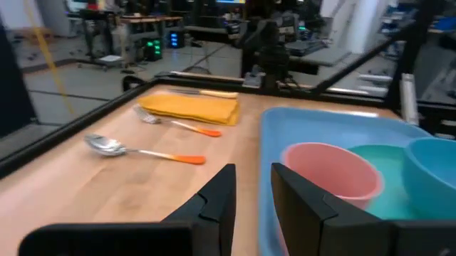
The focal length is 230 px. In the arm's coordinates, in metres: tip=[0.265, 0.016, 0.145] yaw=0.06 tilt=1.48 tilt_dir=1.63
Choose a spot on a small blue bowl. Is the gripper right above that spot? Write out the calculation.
Small blue bowl: at (429, 159)
Going straight down, the gripper lands: below the image
Error right in the image ~ 0.282 m
Error up in the image ~ 0.187 m
Image right, in the arm's axes = (cos(yaw), sin(yaw)) = (cos(0.06), sin(0.06)) = (0.998, 0.060)
Image up, in the arm's axes = (-sin(yaw), cos(yaw)) = (-0.060, 0.998)
Move = error right * image right + error up * image up = 0.282 * (0.998, 0.060) + 0.187 * (-0.060, 0.998) = (0.270, 0.204) m
Target = tip + move = (0.265, 0.016) + (0.270, 0.204) = (0.535, 0.220) m
Distance to move = sqrt(0.270**2 + 0.204**2) = 0.338 m
Lined up (within 0.02 m)? 0.338 >= 0.02, so no
